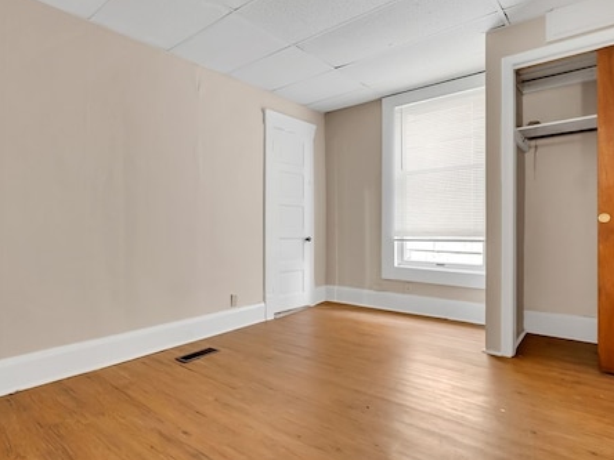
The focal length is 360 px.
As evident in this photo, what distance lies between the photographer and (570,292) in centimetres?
359

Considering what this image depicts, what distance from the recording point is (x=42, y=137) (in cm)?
222

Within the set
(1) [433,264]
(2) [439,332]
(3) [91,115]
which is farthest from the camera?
(1) [433,264]

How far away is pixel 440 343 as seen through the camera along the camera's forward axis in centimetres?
335

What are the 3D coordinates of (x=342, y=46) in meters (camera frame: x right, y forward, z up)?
(0.28, 3.12, 1.59)

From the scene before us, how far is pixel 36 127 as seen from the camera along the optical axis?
86.1 inches

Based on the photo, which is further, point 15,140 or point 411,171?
point 411,171

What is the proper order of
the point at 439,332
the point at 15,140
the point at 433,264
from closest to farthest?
the point at 15,140 → the point at 439,332 → the point at 433,264

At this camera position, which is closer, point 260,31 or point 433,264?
point 260,31

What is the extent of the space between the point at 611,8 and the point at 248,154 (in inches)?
118

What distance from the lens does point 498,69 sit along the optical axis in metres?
3.01

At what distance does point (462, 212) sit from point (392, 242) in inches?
33.4

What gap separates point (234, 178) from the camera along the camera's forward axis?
3.67 m

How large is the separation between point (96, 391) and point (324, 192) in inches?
143

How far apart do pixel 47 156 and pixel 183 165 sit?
1.11 meters

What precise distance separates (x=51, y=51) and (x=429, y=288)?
4184mm

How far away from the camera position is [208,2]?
2359 millimetres

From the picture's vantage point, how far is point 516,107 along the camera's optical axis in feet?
10.4

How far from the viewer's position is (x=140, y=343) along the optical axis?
2780mm

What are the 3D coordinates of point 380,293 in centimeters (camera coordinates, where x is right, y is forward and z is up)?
(88, 465, -78)

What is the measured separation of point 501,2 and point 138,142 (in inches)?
112

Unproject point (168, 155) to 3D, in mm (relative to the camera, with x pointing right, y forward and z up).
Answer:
(-1231, 3018, 658)

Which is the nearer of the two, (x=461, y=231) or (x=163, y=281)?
(x=163, y=281)
